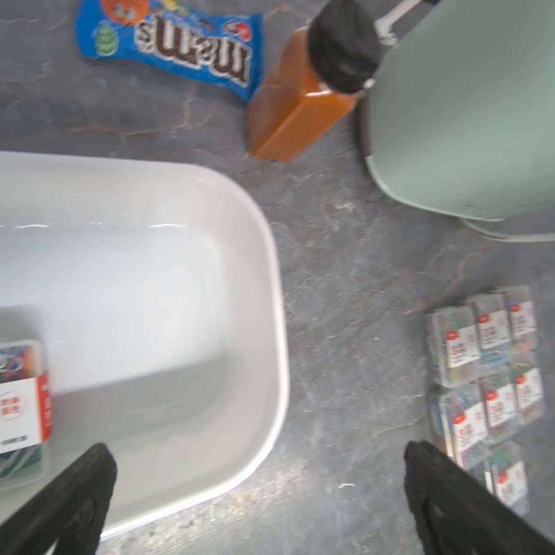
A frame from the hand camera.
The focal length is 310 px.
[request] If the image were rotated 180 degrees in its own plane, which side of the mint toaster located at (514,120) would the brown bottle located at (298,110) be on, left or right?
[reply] Right.
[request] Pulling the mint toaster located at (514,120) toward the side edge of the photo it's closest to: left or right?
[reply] Right.
